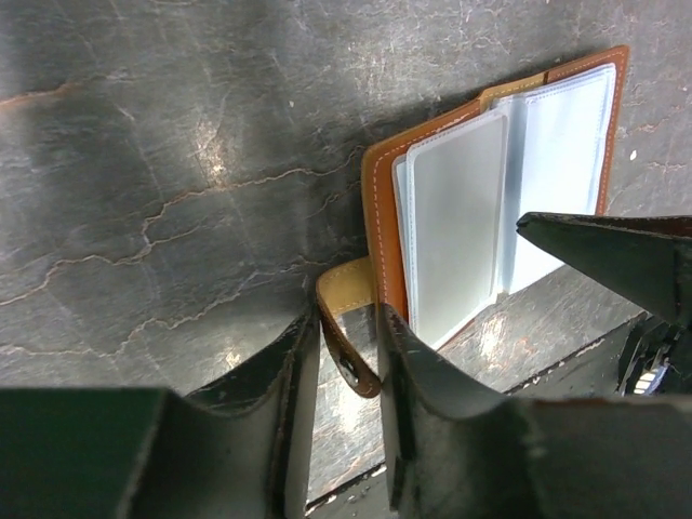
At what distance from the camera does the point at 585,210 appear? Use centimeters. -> 21.9
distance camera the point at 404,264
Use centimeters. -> 14.9
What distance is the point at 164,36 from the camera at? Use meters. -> 0.097
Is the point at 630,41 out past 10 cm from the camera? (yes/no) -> Yes.
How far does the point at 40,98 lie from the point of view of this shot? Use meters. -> 0.089
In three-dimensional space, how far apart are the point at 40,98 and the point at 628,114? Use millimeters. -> 265
